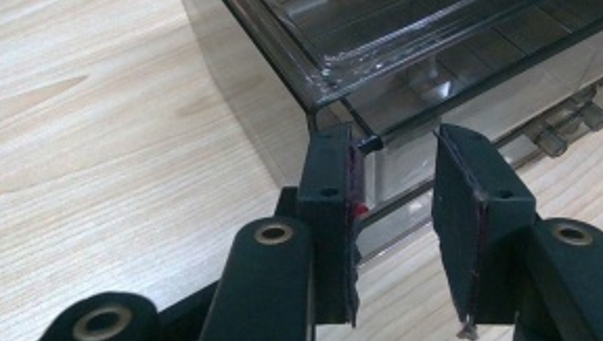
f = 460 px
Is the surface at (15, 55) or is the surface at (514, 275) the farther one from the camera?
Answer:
The surface at (15, 55) is the farther one.
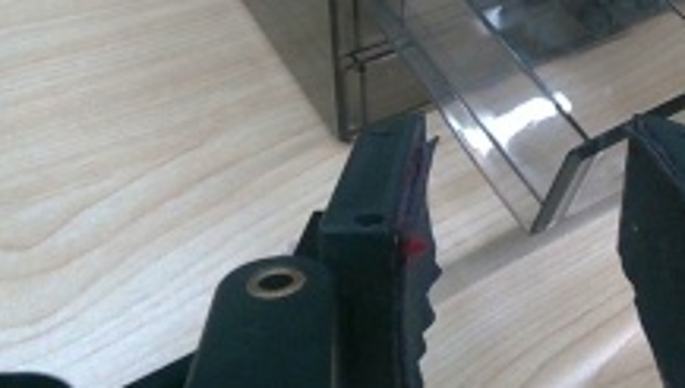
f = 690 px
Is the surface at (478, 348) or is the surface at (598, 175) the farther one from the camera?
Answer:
The surface at (478, 348) is the farther one.
